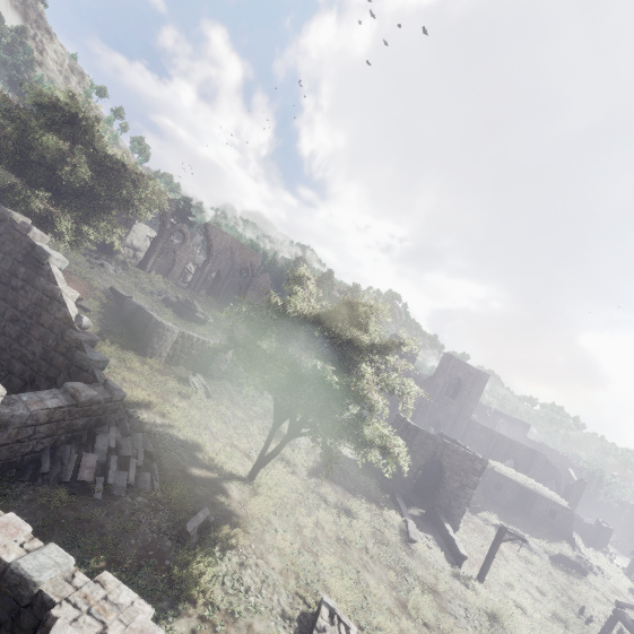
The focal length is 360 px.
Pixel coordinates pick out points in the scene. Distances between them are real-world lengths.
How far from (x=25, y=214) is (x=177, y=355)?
1134 centimetres

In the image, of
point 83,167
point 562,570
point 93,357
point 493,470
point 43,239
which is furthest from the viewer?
point 493,470

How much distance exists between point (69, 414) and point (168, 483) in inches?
157

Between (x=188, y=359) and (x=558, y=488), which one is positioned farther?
(x=558, y=488)

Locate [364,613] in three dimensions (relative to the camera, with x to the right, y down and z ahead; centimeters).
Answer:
(167, 1040, 1231)

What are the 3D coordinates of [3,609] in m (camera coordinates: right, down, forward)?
(-5.45, 5.12, 6.25)

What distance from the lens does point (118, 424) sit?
519 inches

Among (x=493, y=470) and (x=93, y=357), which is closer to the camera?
(x=93, y=357)

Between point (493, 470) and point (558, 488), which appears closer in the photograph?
point (493, 470)

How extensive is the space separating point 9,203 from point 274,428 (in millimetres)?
14357

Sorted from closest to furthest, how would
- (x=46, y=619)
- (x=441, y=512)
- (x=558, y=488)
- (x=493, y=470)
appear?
1. (x=46, y=619)
2. (x=441, y=512)
3. (x=493, y=470)
4. (x=558, y=488)

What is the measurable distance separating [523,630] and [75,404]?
20.7m

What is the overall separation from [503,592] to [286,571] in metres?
16.3

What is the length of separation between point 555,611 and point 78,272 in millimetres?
40205

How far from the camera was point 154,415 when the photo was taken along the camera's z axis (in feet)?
54.0

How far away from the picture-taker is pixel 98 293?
1058 inches

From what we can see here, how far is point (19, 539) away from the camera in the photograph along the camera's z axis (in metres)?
6.91

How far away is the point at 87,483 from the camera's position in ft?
35.3

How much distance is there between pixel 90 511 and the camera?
9.89 metres

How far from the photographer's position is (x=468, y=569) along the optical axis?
65.4 ft

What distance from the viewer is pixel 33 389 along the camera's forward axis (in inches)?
486

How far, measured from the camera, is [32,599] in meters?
6.17

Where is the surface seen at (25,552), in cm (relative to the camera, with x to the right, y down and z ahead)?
(-544, 441, 672)
